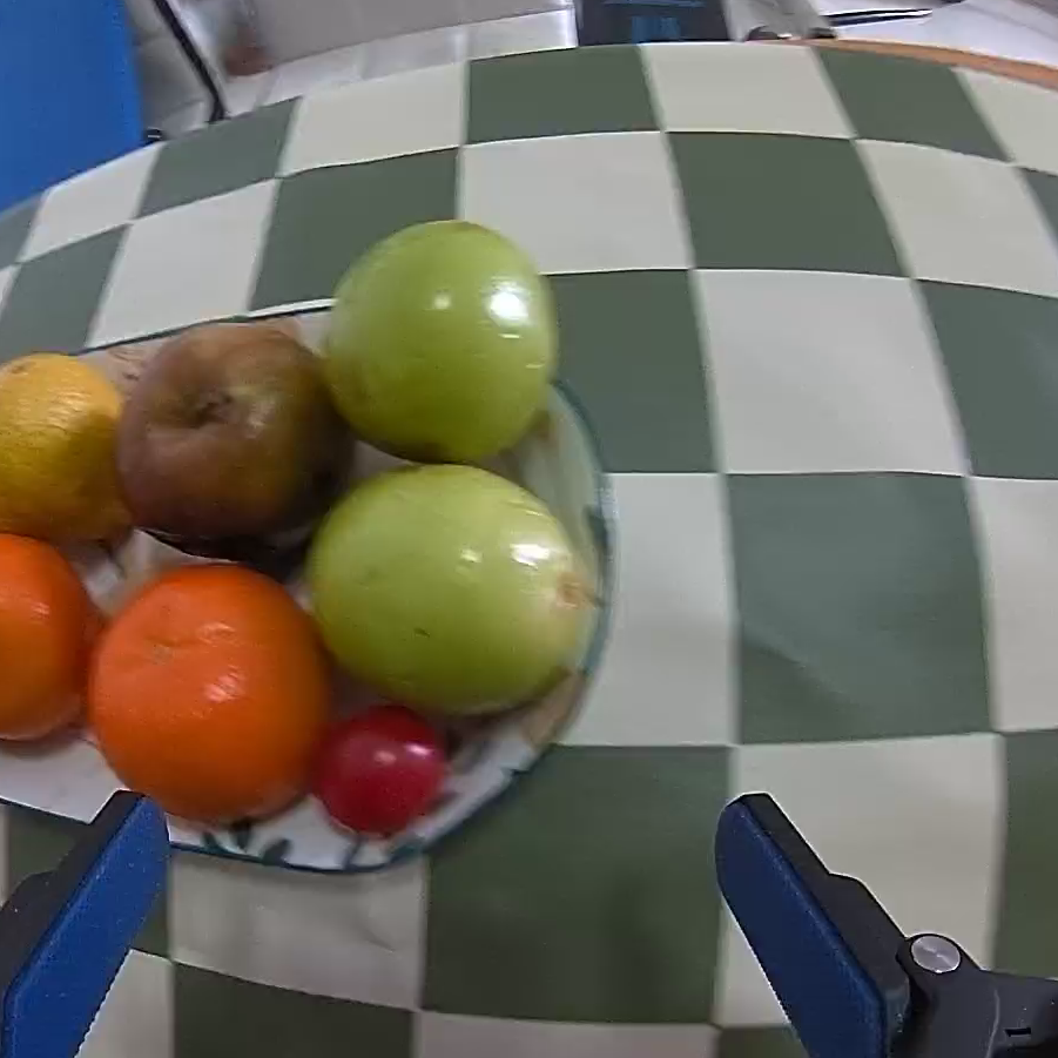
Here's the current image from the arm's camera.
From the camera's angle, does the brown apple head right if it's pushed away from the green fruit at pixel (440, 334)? No
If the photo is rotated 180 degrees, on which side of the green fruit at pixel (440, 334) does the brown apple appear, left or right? Right
